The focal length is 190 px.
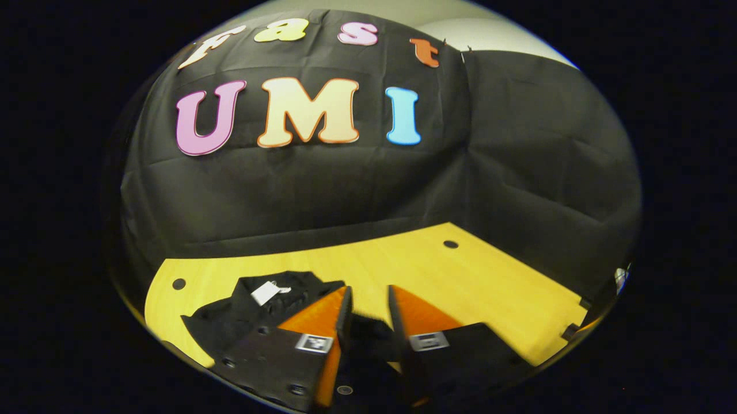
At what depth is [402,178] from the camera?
70.1 centimetres

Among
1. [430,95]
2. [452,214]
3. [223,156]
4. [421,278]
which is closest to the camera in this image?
[421,278]

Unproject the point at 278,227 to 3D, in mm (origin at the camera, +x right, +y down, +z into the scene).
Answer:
(-317, 75, 581)

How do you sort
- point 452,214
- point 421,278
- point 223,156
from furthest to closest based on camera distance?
1. point 452,214
2. point 223,156
3. point 421,278

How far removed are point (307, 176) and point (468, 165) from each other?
79.3cm

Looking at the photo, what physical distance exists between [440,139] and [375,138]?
12.22 inches

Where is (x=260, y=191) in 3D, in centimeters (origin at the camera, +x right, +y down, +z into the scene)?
(-34.8, -6.6, 51.2)

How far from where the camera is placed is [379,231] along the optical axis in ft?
2.511

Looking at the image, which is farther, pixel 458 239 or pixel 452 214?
pixel 452 214

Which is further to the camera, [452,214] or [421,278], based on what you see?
[452,214]

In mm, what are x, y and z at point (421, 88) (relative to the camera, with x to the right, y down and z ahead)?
(213, -559, 565)

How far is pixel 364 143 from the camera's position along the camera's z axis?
0.590 meters

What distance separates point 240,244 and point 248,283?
31.3 centimetres

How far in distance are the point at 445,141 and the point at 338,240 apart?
0.668m

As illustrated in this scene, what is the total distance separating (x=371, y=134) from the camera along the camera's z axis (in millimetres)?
587

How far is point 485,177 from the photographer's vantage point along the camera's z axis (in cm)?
76.4

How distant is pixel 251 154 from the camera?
1.509 feet

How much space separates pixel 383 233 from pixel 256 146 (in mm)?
623

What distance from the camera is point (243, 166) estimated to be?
0.461 meters

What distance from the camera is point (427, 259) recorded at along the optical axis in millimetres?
410

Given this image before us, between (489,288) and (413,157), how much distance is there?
0.583 m

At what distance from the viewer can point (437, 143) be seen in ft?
2.303

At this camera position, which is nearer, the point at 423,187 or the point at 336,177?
the point at 336,177
